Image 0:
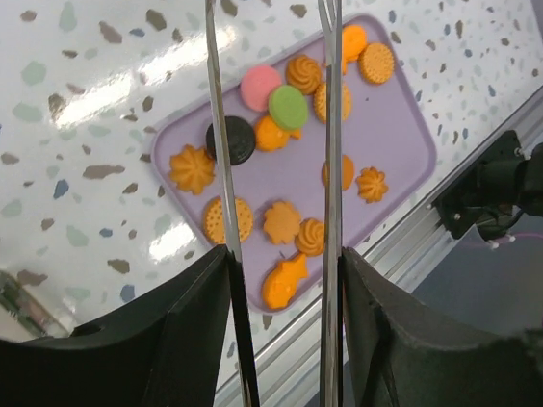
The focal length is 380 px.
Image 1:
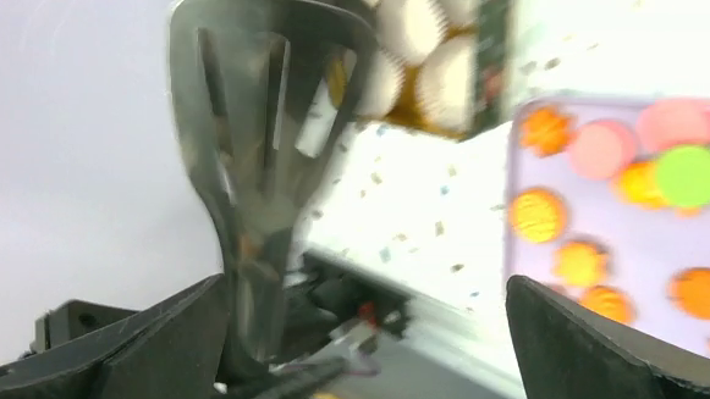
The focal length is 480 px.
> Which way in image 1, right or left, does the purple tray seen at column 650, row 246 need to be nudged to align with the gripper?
Left.
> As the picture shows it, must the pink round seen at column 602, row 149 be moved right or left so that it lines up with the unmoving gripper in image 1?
Left.
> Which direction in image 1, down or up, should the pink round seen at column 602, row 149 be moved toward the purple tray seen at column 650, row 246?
Down.
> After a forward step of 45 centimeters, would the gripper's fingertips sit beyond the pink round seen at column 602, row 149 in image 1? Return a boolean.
True
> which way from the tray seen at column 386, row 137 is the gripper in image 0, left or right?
Left.
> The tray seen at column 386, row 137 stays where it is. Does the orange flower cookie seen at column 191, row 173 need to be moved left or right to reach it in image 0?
Right.
